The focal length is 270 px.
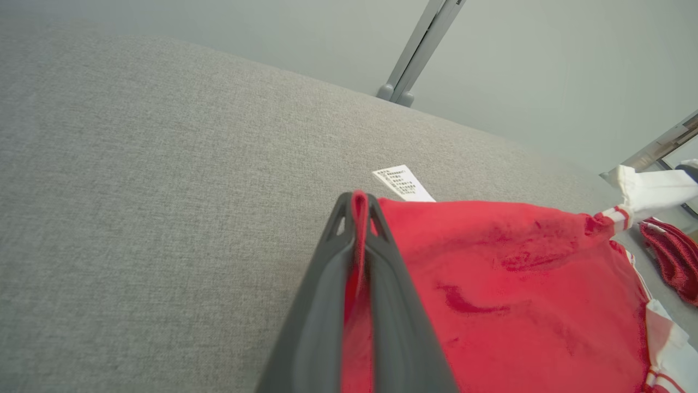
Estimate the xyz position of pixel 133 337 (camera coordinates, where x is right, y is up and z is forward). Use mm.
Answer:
(-99, -69, 116)

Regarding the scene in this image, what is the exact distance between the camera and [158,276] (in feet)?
0.438

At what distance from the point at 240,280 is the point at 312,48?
602mm

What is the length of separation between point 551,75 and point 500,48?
0.656 ft

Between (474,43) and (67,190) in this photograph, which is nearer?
(67,190)

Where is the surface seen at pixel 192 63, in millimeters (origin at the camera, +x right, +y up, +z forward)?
(-155, 123, 258)

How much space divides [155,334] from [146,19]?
672mm

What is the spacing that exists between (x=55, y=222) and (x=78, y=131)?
70 mm

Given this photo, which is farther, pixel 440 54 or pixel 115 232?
pixel 440 54

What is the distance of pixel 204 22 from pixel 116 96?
0.468 meters

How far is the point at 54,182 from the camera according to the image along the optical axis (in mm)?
142

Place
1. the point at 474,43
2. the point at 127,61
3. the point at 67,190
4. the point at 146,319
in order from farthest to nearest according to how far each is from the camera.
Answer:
the point at 474,43 → the point at 127,61 → the point at 67,190 → the point at 146,319

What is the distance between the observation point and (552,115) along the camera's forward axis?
32.67 inches

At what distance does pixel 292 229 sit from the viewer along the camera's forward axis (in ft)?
0.581

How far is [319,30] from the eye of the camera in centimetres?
58.8

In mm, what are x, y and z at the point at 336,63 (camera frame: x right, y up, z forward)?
(-31, 305, 650)

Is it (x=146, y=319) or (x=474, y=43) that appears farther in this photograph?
(x=474, y=43)

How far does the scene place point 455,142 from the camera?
0.358 meters

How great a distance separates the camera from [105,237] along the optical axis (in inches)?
5.31

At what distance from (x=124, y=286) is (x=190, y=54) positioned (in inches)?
9.41

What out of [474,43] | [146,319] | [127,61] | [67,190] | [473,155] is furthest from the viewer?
[474,43]

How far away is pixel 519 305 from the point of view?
199 millimetres

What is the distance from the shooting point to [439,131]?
0.367 m
